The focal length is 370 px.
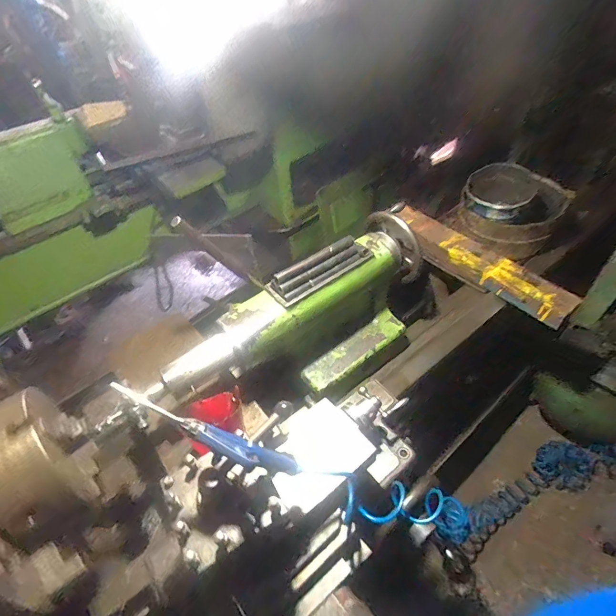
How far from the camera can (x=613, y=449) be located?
1.56 meters

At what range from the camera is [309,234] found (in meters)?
2.21

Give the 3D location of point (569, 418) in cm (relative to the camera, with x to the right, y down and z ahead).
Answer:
(111.8, 47.3, 159.0)

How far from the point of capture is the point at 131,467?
99.4 cm

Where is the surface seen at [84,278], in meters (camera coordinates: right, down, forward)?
(-1.172, -0.154, 1.955)

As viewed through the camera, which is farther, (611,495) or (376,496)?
(611,495)

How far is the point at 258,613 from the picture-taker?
1.898 feet

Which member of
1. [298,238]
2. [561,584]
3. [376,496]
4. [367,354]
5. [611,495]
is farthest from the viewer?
[298,238]

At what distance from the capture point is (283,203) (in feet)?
6.43

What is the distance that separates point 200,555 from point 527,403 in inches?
63.15

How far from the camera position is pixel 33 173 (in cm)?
136.6

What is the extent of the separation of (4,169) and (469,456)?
7.547 ft

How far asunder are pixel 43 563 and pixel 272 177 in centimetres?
156.1

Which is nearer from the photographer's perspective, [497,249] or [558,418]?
[497,249]

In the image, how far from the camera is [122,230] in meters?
1.98

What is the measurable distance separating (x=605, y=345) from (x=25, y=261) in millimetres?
2531

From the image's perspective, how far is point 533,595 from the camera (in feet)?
4.22

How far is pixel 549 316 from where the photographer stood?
3.463 ft

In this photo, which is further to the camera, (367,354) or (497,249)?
(497,249)

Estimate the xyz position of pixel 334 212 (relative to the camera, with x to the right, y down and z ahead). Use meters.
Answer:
(0.154, -0.548, 2.136)

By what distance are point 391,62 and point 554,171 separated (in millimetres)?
879

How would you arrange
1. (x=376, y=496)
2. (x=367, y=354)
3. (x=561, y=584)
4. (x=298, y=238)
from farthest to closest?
(x=298, y=238)
(x=561, y=584)
(x=367, y=354)
(x=376, y=496)

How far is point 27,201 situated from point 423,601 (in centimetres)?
206.5
